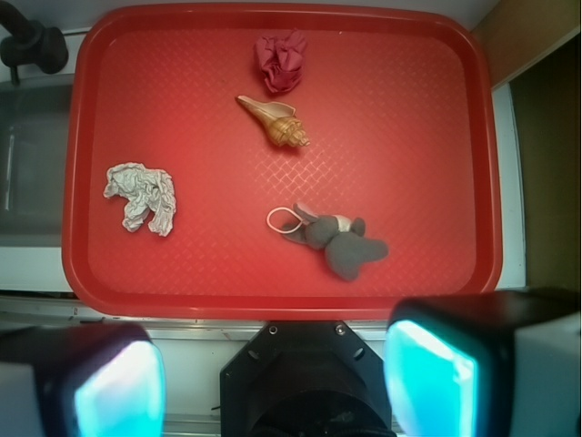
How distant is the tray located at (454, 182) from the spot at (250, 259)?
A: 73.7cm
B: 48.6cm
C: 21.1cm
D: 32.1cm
C

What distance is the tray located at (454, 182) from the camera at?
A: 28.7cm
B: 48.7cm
A

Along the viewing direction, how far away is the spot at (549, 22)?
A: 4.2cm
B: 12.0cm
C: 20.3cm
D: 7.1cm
C

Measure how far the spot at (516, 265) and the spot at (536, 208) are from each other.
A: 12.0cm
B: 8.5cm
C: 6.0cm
C

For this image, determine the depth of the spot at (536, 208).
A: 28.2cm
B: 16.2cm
A

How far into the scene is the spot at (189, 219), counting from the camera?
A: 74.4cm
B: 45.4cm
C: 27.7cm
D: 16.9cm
C

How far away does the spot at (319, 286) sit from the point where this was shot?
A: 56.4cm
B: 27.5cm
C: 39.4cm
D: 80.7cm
B

